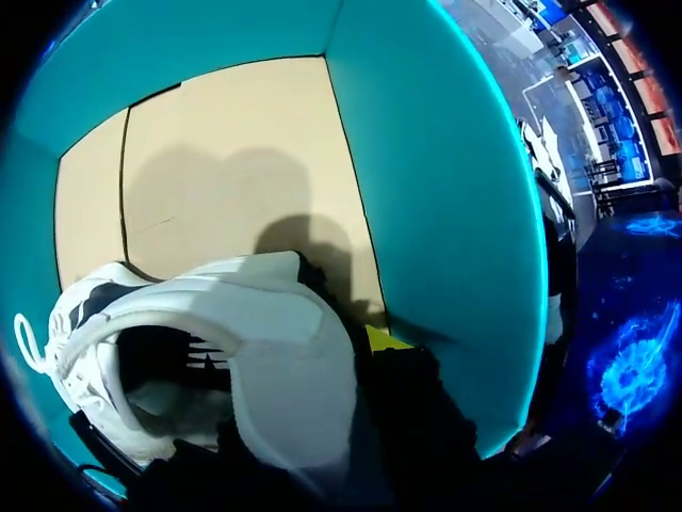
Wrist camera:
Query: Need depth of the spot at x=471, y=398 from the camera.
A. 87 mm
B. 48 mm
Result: A.
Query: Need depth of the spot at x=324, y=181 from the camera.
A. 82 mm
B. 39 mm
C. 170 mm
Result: C.
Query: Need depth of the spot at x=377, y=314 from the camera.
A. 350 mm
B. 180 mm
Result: B.
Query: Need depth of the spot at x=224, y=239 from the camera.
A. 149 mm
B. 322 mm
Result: A.
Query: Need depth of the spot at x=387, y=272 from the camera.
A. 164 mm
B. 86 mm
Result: A.
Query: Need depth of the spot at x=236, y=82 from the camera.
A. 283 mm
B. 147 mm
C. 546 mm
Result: B.
